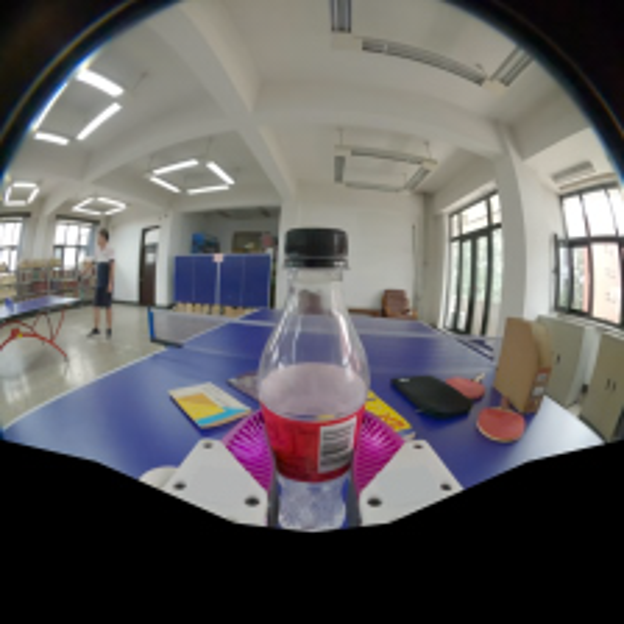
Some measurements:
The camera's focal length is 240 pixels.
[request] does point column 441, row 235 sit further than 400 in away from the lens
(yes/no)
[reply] No.
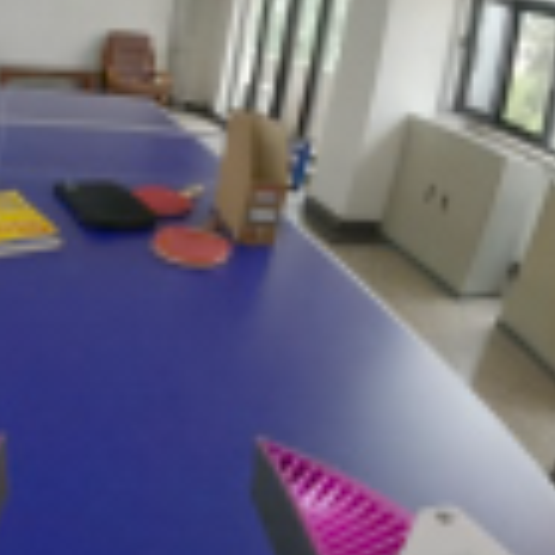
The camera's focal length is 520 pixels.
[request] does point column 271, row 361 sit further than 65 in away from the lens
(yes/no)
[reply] No.
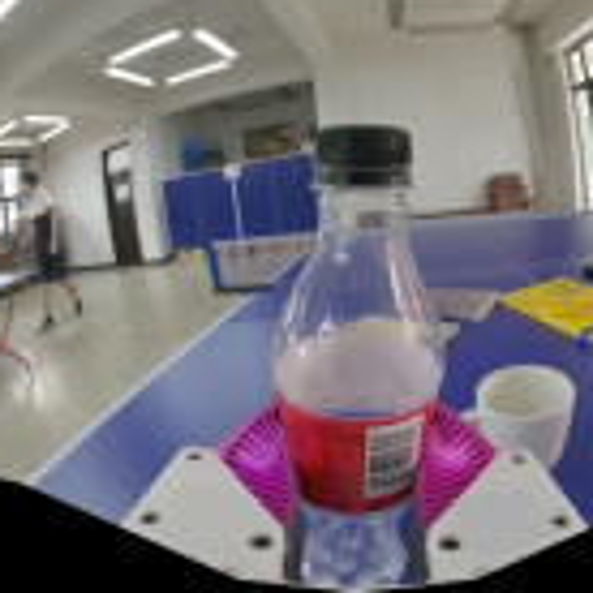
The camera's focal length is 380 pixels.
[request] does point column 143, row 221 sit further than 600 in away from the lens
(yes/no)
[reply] No.
